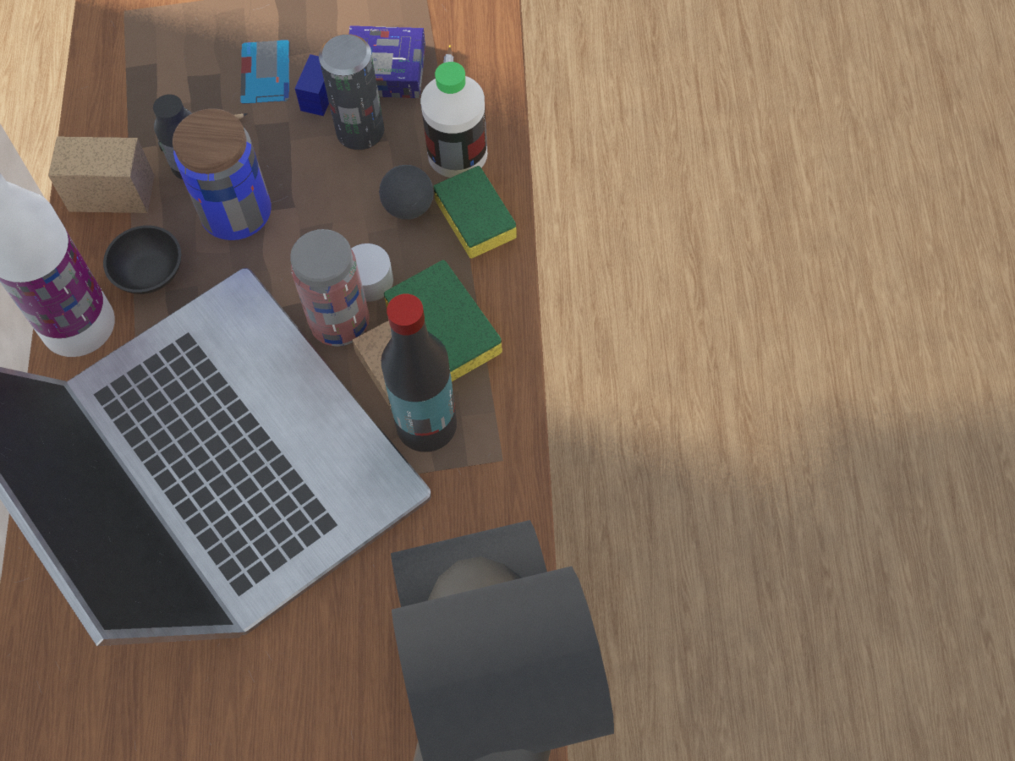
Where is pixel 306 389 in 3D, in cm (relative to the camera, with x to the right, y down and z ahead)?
(-19.8, 0.9, 130.7)

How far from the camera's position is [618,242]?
236.2cm

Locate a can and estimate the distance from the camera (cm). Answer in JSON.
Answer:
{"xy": [352, 91], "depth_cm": 135.2}

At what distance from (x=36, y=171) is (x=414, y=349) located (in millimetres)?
1591

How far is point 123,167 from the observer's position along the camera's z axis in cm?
136.0

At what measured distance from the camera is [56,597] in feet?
4.044

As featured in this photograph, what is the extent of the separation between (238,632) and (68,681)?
161 mm

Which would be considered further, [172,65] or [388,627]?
[172,65]

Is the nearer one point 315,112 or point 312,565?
point 312,565

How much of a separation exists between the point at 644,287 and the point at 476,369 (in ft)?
3.413

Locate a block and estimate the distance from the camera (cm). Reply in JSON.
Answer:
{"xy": [312, 88], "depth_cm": 143.6}

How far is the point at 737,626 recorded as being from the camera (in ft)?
6.734

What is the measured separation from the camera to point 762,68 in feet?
8.281

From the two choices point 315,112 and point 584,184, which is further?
point 584,184

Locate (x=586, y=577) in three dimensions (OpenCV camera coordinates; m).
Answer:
(0.125, 0.312, 2.092)

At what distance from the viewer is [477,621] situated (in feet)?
2.541

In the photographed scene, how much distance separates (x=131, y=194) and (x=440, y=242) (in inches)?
12.82

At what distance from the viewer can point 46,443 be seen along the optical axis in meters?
1.187

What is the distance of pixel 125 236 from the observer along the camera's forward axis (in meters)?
1.376
